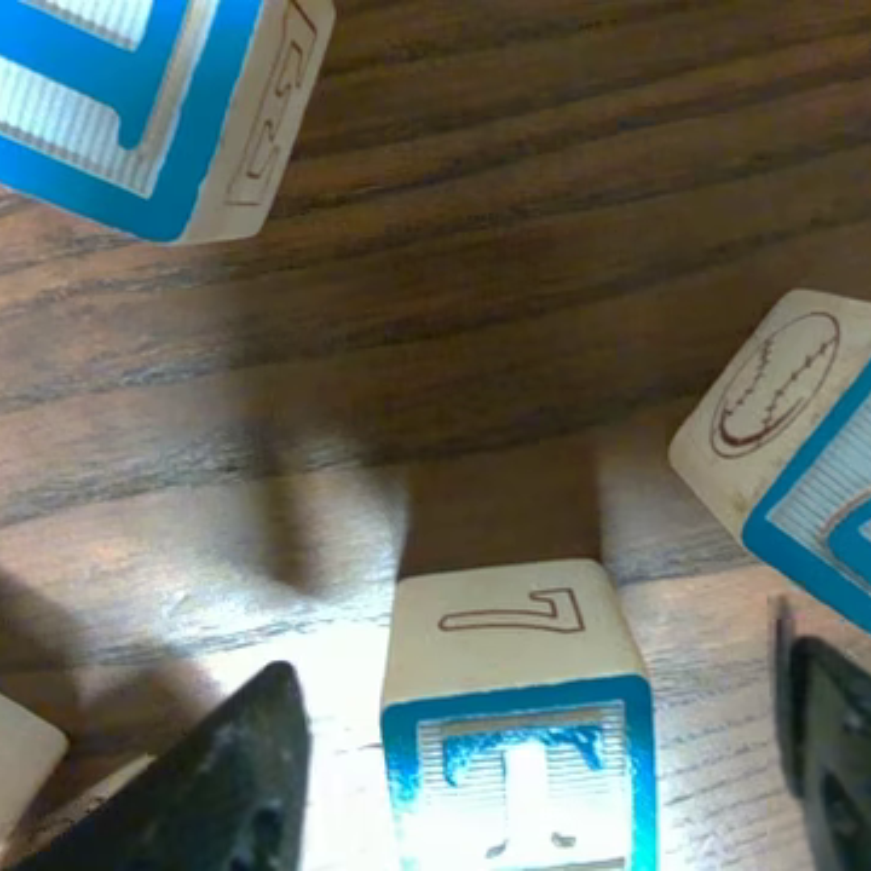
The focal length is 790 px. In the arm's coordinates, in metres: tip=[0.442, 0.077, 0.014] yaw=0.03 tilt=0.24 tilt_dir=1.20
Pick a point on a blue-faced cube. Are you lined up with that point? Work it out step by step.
Blue-faced cube: at (516, 698)
Going straight down, the gripper lands at: (525, 720)
Gap right in the picture ≈ -0.002 m
Gap up in the picture ≈ 0.008 m
Picture right, in the arm's axes = (cos(yaw), sin(yaw)) = (cos(0.03), sin(0.03)) = (1.000, 0.030)
Picture up, in the arm's axes = (-sin(yaw), cos(yaw)) = (-0.030, 1.000)
Move = gap right × picture right + gap up × picture up = -0.002 × (1.000, 0.030) + 0.008 × (-0.030, 1.000) = (-0.002, 0.008) m
Target = tip + move = (0.442, 0.077) + (-0.002, 0.008) = (0.440, 0.085) m
Distance to move = √((-0.002)² + 0.008²) = 0.008 m
Lined up (within 0.02 m)? 0.008 < 0.02, so yes
